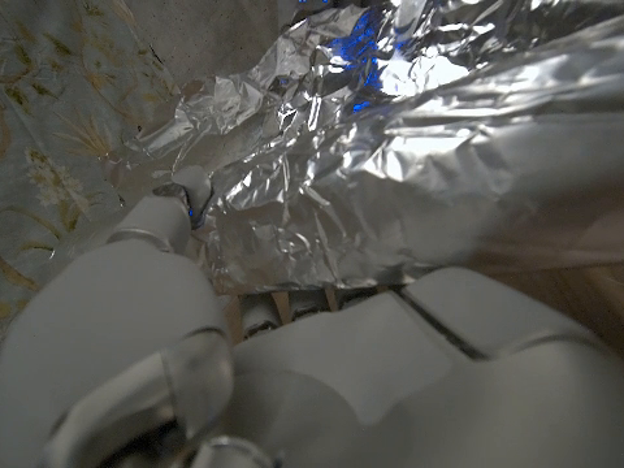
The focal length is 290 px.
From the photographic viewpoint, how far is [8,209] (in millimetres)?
313

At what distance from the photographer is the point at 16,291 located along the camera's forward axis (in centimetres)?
29.6

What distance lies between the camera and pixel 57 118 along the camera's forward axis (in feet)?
1.372

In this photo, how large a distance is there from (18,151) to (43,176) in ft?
0.127

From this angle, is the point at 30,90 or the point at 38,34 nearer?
the point at 30,90

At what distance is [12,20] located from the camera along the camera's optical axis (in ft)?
1.342

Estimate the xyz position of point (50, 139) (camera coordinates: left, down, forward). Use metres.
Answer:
(0.400, -0.133, 0.392)

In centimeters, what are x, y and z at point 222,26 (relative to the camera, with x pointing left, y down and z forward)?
(24.6, -51.6, 76.9)

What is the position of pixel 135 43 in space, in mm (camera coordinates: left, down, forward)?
(448, -443, 686)

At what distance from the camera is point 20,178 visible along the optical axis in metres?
0.336

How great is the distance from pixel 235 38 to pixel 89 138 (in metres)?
0.490

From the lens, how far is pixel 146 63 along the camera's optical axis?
69.2 cm

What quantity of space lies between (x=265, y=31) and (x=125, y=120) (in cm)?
42.2

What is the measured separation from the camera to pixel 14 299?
29.3 centimetres

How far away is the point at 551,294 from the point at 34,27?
30.24 inches

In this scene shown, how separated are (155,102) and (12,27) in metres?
0.277

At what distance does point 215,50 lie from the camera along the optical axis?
2.593 feet

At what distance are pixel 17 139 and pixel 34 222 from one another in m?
0.116

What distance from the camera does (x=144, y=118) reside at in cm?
60.8
